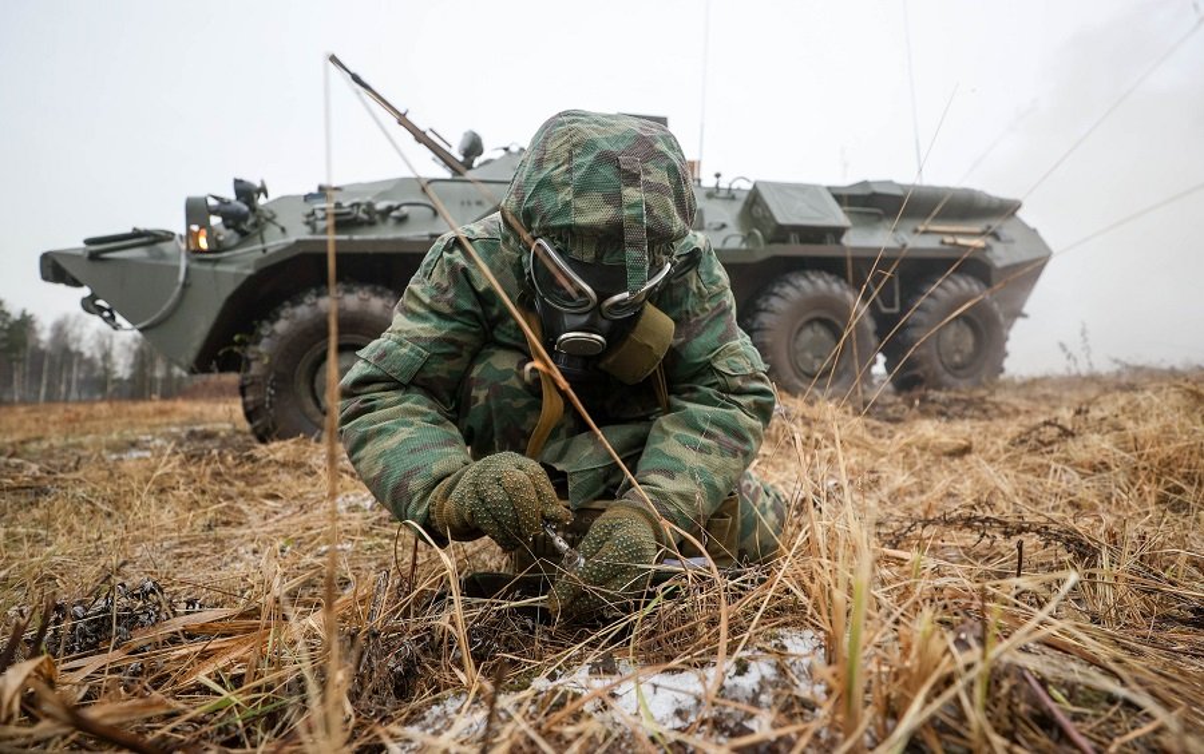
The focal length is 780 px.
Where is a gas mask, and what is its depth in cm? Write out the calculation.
Location: (599, 316)
Edge pixels: (527, 274), (666, 350)
Size in pixels = √((666 - 527)² + (350 - 274)²) = 158 px
True size ≈ 29.1 cm
Distance = focal length · true size / size in pixels = 780 · 29.1 / 158 = 143.7 cm
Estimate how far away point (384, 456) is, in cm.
140.6
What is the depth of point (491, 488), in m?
1.25
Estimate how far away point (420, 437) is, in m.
1.42
